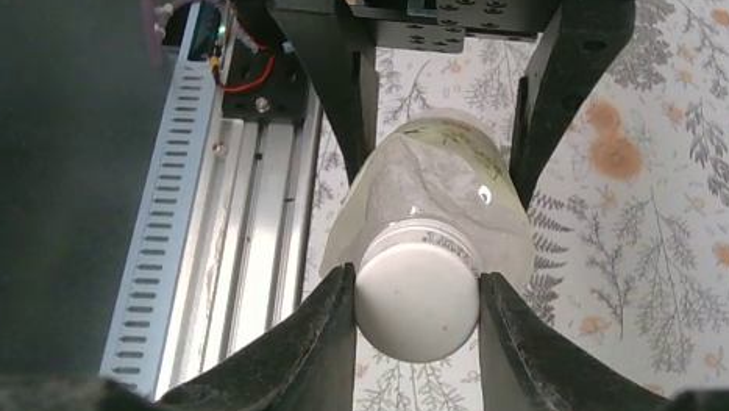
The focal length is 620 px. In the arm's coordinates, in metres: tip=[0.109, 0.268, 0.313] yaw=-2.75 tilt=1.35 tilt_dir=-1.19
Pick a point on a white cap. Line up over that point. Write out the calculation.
White cap: at (416, 291)
Where the gripper would land: (420, 284)
Gap right in the picture ≈ -0.001 m
Gap up in the picture ≈ -0.006 m
Picture right, in the arm's axes = (cos(yaw), sin(yaw)) = (cos(-2.75), sin(-2.75)) = (-0.924, -0.382)
Picture up, in the arm's axes = (-sin(yaw), cos(yaw)) = (0.382, -0.924)
Move = gap right × picture right + gap up × picture up = -0.001 × (-0.924, -0.382) + (-0.006) × (0.382, -0.924) = (-0.001, 0.006) m
Goal = tip + move = (0.109, 0.268) + (-0.001, 0.006) = (0.108, 0.274) m
Distance to move = √((-0.001)² + 0.006²) = 0.006 m
Lined up already (within 0.02 m)? 0.006 < 0.02, so yes
